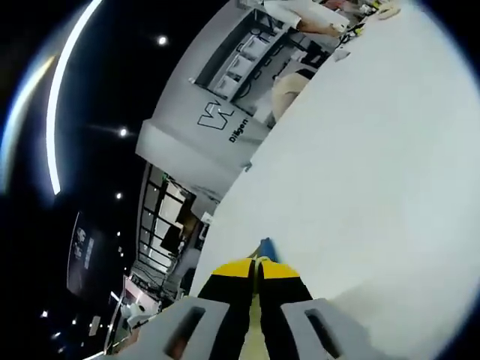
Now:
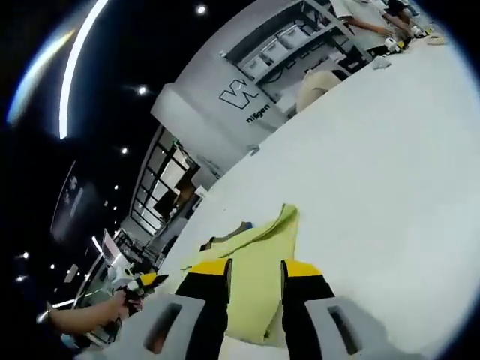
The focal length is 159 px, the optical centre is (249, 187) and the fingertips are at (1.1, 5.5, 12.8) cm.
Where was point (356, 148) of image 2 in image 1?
[340, 142]
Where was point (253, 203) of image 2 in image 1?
[260, 218]
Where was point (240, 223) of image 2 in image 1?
[259, 242]
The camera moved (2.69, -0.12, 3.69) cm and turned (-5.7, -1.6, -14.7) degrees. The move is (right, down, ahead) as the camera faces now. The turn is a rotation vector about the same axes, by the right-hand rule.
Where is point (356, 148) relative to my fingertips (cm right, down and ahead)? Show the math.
In image 1: (340, 142)
Lens distortion: too large to triangulate
Estimated depth ≈ 21.6 cm
Right of the camera ≈ 17.9 cm
Down from the camera ≈ -6.7 cm
Offset = (right, down, depth) - fingertips = (17.9, -6.7, 21.6) - (1.1, 5.5, 12.8) = (16.8, -12.2, 8.8) cm
Is that point where the fingertips would close? no
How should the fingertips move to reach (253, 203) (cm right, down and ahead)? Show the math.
In image 1: (260, 218)
Lens distortion: small
Corrected for the turn = (260, 218) rotated by (5.7, 1.6, 14.7) degrees = (258, 204)
Shift in x = 258 - 253 = 5 px, too small to triangulate
Estimated depth ≈ 38.3 cm
Right of the camera = (x - centre x) × depth / focal length = (253 - 249) × 38.3 / 159 = 1.0 cm
Down from the camera = (y - centre y) × depth / focal length = (203 - 187) × 38.3 / 159 = 3.9 cm
Offset = (right, down, depth) - fingertips = (1.0, 3.9, 38.3) - (1.1, 5.5, 12.8) = (-0.1, -1.6, 25.5) cm
Is that point where the fingertips would close? no
